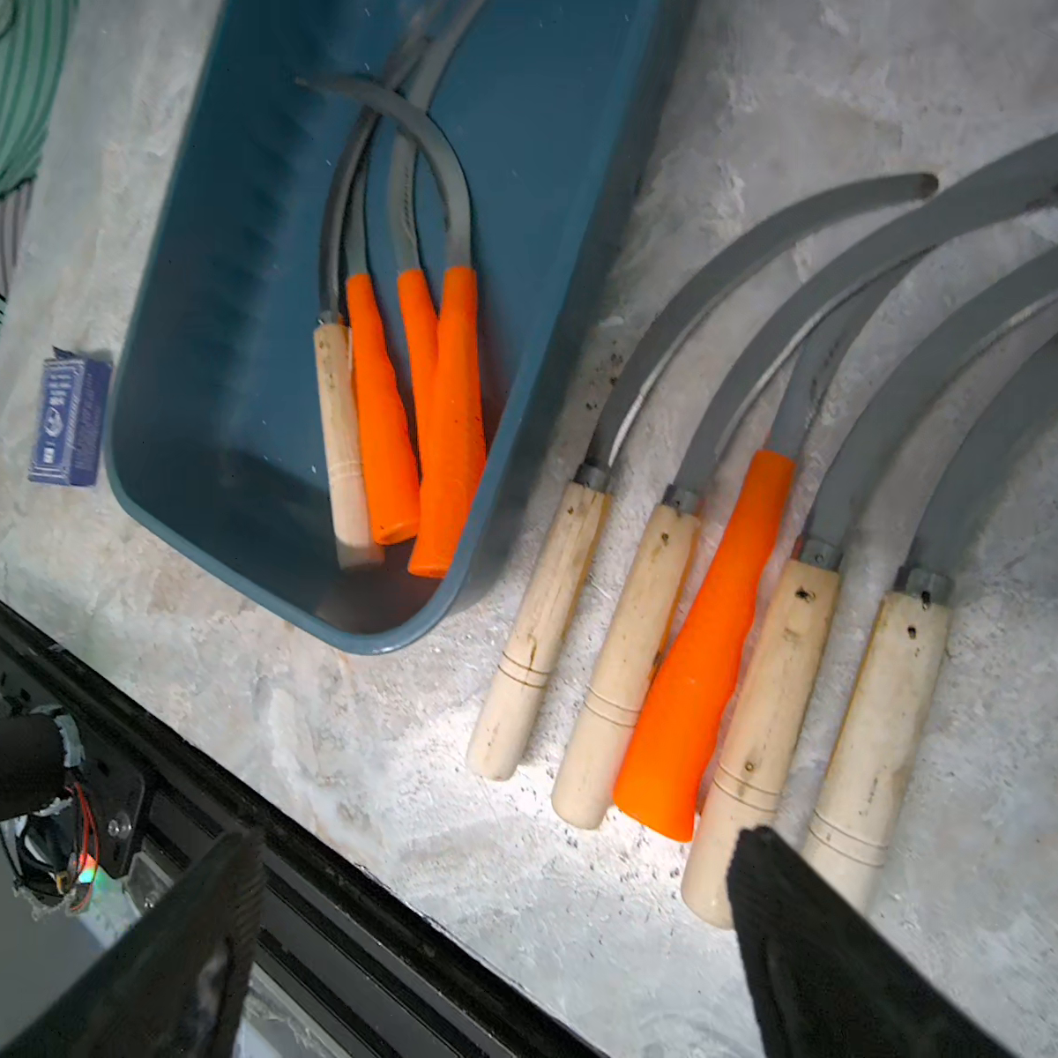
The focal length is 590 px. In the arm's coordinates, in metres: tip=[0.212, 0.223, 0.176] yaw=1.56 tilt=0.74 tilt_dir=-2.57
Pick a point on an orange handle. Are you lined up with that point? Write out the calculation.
Orange handle: at (704, 661)
Going straight down, the gripper lands at: (665, 717)
Error right in the image ~ 0.014 m
Error up in the image ~ 0.020 m
Image right, in the arm's axes = (cos(yaw), sin(yaw)) = (cos(1.56), sin(1.56)) = (0.011, 1.000)
Image up, in the arm's axes = (-sin(yaw), cos(yaw)) = (-1.000, 0.011)
Move = error right * image right + error up * image up = 0.014 * (0.011, 1.000) + 0.020 * (-1.000, 0.011) = (-0.020, 0.014) m
Target = tip + move = (0.212, 0.223) + (-0.020, 0.014) = (0.192, 0.237) m
Distance to move = sqrt((-0.020)**2 + 0.014**2) = 0.024 m
Lined up (within 0.02 m)? 0.024 >= 0.02, so no
